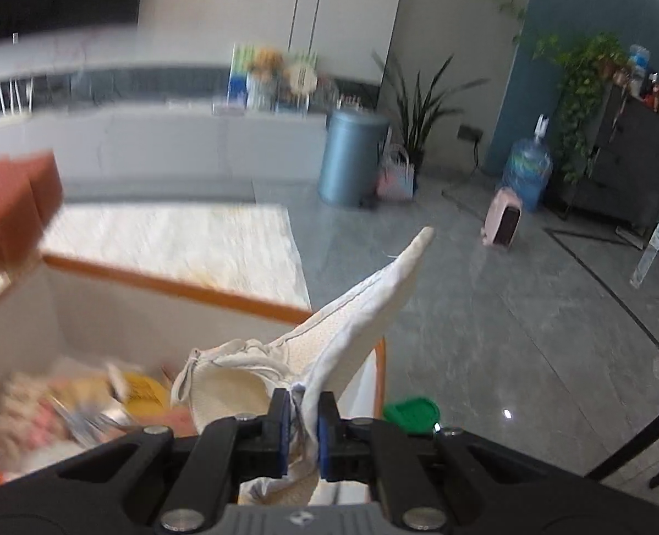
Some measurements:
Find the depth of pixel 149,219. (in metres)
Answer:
0.58 m
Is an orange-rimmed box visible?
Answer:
yep
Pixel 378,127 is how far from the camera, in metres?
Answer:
1.57 m
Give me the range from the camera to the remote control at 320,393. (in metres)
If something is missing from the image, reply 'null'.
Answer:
null
